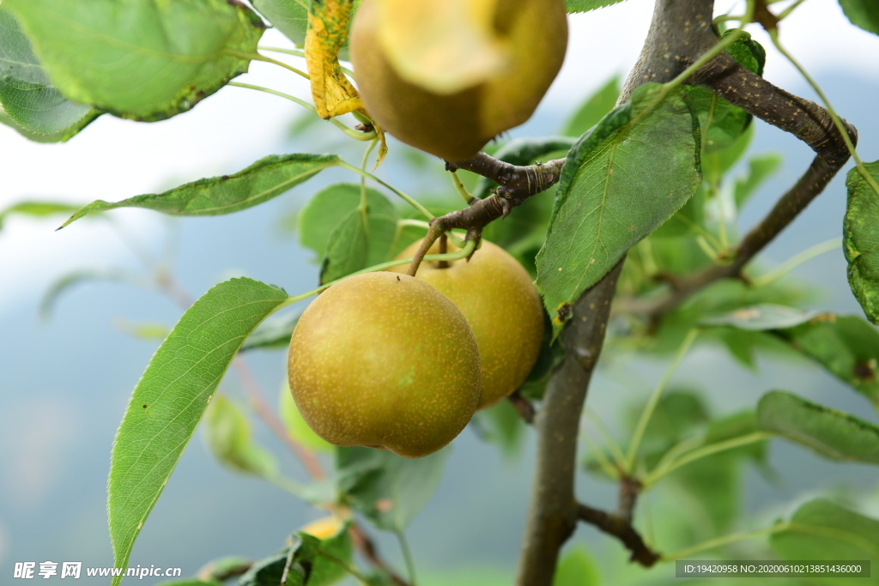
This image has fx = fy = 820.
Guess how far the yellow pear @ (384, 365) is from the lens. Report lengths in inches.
The yellow pear @ (384, 365) sits about 11.3 in away.
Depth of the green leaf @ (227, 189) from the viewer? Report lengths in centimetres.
I'd estimate 32.2 cm.
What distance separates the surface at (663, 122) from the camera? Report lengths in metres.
That's 0.275 m.
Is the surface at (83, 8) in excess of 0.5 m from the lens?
No.
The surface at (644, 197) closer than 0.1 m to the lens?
No.
